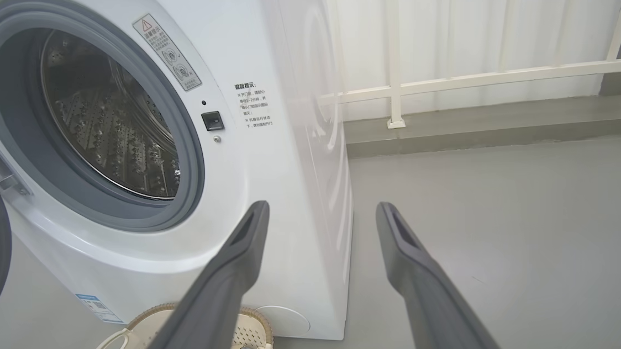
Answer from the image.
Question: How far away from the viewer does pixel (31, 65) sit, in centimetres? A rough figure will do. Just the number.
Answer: 39

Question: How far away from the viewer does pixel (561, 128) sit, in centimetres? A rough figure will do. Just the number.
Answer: 96

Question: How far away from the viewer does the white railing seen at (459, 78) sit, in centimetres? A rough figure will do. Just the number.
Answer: 109

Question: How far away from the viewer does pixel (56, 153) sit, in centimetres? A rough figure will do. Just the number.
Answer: 46

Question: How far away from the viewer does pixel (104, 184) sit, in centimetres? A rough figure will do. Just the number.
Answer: 50

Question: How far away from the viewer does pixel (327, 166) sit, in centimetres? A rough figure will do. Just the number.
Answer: 46

